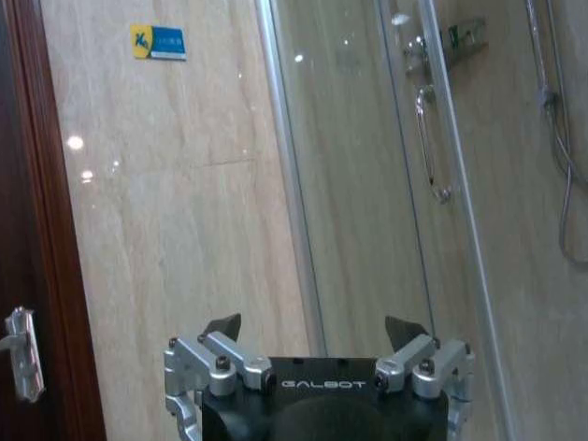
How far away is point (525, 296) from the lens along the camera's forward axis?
3.767 ft

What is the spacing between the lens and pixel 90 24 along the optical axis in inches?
27.06

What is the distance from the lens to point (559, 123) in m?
1.022

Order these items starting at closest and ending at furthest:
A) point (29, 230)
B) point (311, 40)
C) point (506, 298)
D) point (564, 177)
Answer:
point (29, 230) → point (311, 40) → point (564, 177) → point (506, 298)

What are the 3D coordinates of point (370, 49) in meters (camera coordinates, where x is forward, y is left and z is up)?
(0.646, -0.164, 0.275)

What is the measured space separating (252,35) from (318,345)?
69.4 centimetres

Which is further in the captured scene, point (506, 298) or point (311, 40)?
point (506, 298)

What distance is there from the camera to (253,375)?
5.14 inches

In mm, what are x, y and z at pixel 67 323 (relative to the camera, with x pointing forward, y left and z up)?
(598, 441, -151)

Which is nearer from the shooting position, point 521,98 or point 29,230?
point 29,230

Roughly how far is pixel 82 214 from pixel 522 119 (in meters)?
1.399

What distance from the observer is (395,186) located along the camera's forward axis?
2.003 ft

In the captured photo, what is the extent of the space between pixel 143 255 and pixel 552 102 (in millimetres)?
1318

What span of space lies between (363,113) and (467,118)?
2.709 feet

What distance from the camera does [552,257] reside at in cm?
107.4

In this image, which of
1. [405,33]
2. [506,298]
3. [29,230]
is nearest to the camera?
[405,33]

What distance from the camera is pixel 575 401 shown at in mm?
1053

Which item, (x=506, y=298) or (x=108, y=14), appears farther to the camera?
(x=506, y=298)

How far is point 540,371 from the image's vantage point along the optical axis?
1.127m

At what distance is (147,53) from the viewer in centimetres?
73.9

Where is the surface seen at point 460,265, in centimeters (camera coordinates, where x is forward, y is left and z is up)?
(53.6, -29.7, -6.0)

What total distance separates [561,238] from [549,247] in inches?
1.65

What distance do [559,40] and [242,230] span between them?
3.754ft
